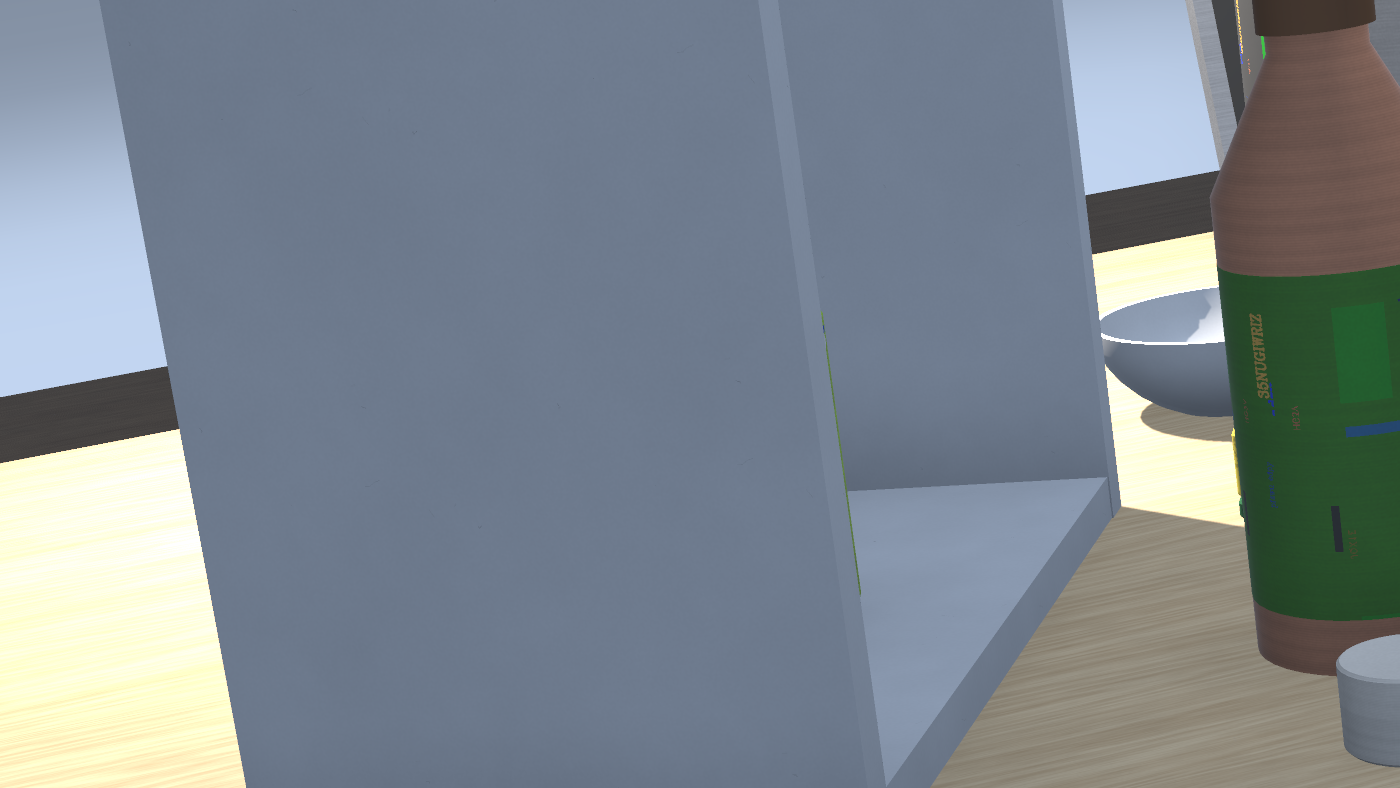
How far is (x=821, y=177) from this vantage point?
0.914 m

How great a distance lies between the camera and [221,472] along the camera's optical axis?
68.4 centimetres

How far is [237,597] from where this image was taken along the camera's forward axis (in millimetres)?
691

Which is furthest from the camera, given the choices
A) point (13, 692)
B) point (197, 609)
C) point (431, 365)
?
point (197, 609)

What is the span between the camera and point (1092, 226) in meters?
5.216

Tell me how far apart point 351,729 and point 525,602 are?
59 millimetres

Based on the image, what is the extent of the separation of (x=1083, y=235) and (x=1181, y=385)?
0.120 metres

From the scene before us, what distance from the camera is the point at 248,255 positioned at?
0.667 meters

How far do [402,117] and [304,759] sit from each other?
0.162m

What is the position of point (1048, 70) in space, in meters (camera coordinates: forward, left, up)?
(0.881, -0.107, 0.099)

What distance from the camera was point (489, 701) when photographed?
0.676m

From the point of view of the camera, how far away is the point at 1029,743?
2.357ft

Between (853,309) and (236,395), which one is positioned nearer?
(236,395)

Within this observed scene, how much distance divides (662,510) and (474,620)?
0.056m

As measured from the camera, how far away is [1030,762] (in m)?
0.705

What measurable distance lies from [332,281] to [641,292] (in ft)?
0.249

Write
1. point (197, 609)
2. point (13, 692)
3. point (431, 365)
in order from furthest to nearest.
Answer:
point (197, 609), point (13, 692), point (431, 365)

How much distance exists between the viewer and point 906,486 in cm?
93.0

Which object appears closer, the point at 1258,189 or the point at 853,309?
the point at 1258,189

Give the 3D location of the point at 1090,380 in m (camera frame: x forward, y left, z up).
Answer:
(0.901, -0.123, 0.004)

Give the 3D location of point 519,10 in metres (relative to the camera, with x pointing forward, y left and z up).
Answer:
(0.631, 0.040, 0.084)
